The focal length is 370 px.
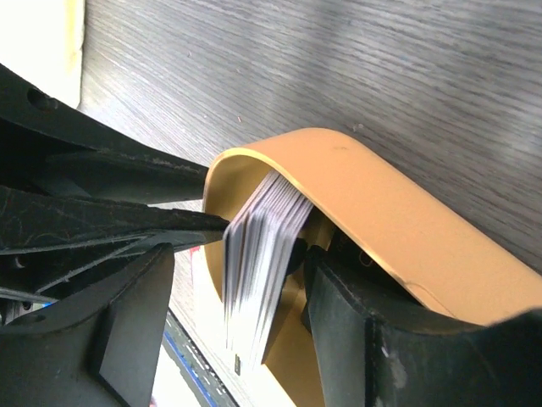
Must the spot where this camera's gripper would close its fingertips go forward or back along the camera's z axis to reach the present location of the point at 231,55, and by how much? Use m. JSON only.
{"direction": "forward", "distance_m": 0.028}

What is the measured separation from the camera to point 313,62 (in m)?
0.14

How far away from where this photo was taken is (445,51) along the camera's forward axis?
10.5 cm

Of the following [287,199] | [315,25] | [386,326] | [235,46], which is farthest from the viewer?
[235,46]

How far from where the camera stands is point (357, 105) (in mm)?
133

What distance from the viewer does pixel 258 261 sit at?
116 mm

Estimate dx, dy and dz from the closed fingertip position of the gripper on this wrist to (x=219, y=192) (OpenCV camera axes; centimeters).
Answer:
(-0.7, -2.4, 0.2)

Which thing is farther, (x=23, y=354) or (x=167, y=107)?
(x=167, y=107)

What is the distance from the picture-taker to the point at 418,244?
3.78 inches

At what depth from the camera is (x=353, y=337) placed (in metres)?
0.08

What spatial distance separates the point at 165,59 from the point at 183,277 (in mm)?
202

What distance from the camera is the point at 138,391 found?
9.8 cm

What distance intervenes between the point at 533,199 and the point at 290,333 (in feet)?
0.36

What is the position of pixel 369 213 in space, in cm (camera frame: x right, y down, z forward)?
(2.6, 0.3, 10.0)

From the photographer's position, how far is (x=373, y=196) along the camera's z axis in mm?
106

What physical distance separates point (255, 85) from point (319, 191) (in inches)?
3.49

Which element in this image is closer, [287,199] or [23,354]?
[23,354]

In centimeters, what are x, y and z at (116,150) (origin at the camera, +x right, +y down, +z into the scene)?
(-5.5, -1.9, 12.7)

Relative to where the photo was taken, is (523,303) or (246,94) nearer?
(523,303)

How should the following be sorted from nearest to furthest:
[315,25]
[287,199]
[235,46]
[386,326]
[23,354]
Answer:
[23,354] < [386,326] < [287,199] < [315,25] < [235,46]

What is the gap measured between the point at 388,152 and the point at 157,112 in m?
0.19

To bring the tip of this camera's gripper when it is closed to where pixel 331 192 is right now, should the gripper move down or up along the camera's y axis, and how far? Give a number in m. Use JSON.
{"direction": "up", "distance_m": 0.023}

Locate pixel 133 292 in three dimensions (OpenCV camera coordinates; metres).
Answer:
(-0.036, 0.023, 0.093)

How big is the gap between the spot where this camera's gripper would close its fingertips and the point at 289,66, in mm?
79

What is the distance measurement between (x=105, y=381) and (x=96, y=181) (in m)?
0.09

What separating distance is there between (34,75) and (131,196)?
0.845 ft

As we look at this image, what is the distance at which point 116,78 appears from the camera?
0.30 metres
